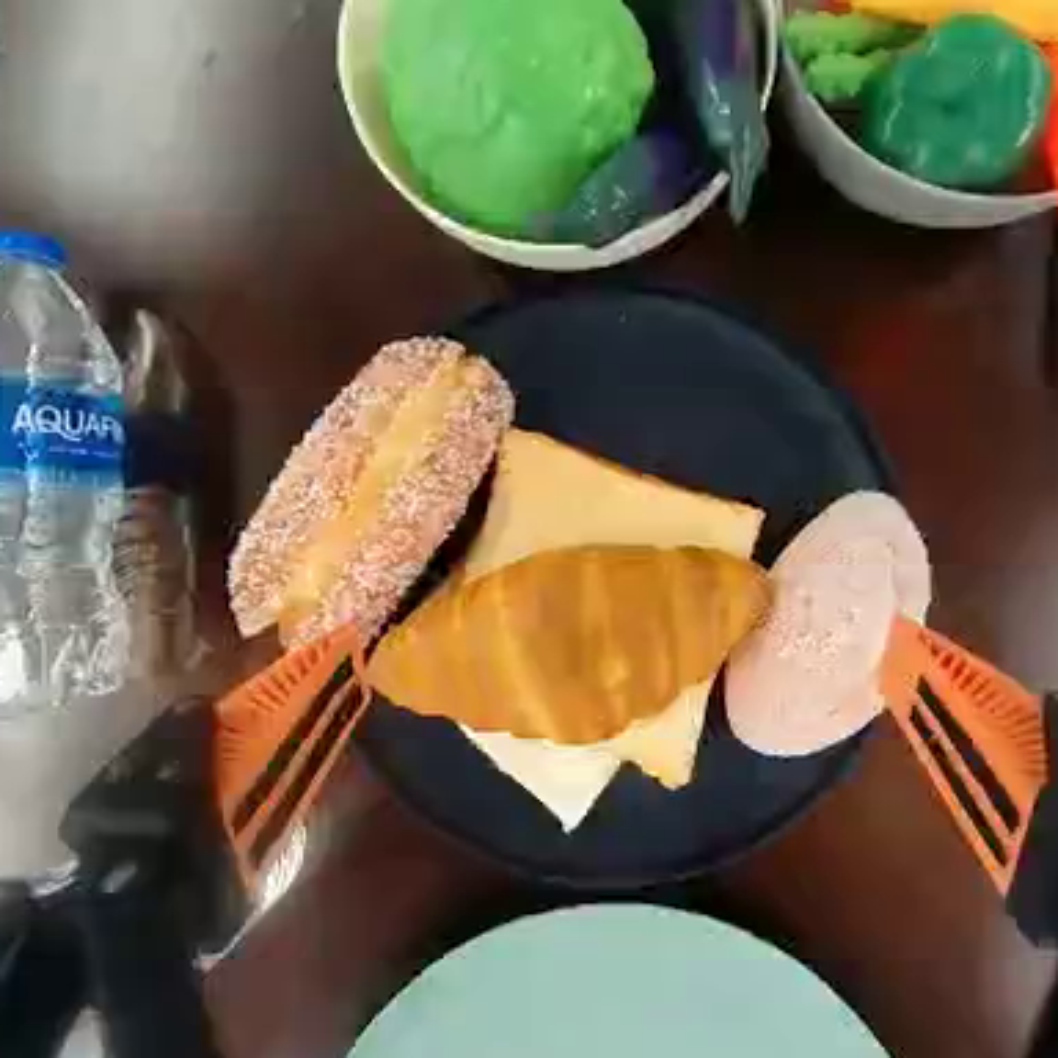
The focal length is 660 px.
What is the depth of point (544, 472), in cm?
26.2
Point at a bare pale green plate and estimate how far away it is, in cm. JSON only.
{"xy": [613, 1040], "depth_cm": 27.4}
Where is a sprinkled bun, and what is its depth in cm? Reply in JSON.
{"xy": [373, 494], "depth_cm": 23.2}
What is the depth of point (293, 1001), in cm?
28.4
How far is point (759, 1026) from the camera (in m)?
0.273
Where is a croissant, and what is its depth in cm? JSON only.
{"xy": [577, 640], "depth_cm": 21.0}
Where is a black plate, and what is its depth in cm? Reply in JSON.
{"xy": [668, 356], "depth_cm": 29.4}
